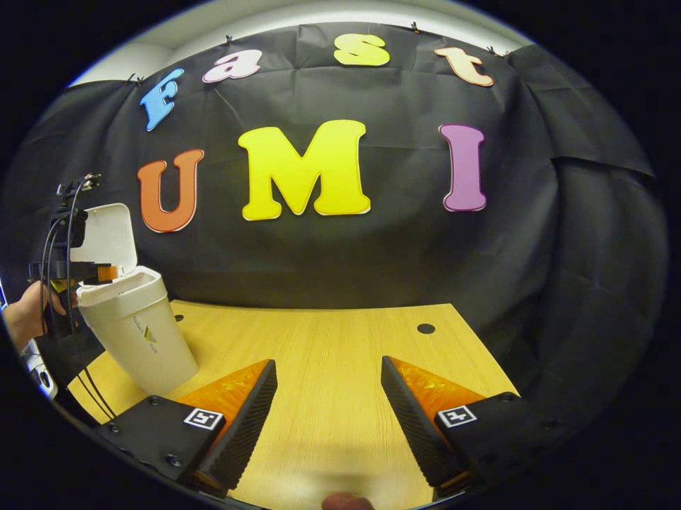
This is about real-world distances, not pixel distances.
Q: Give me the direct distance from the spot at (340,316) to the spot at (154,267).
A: 68.7 cm
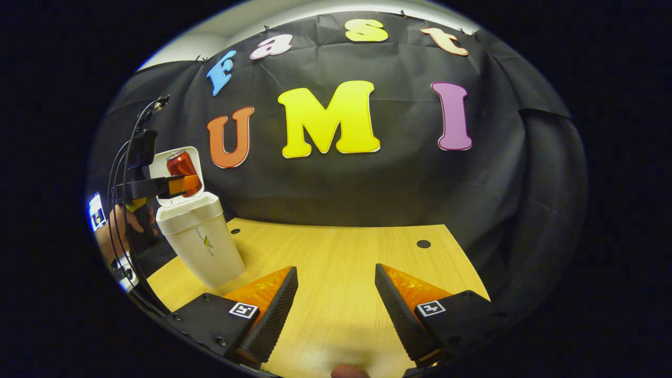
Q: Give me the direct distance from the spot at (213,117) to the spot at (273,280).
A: 81.9 cm
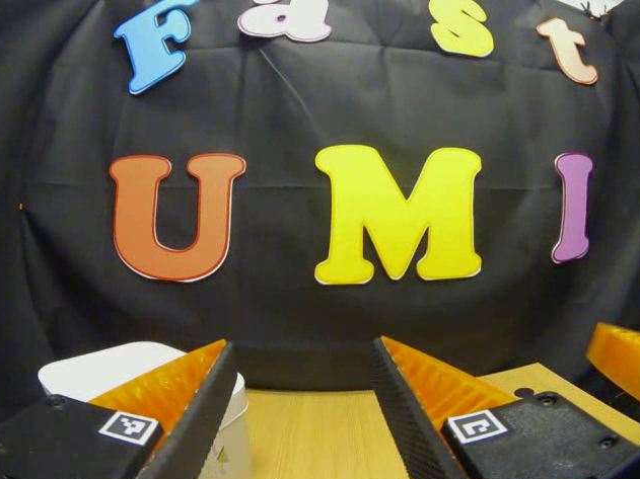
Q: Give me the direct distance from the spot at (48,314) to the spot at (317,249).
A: 67.8 cm
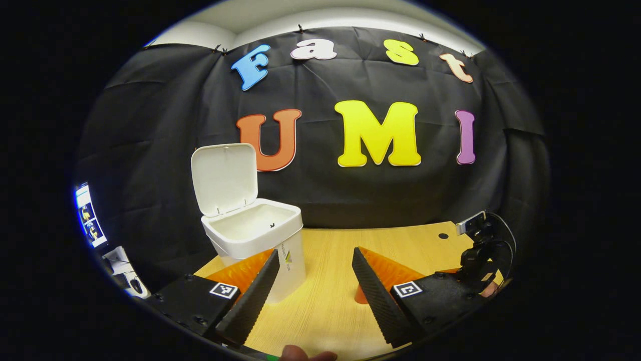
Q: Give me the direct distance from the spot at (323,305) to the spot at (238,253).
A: 28.7 cm
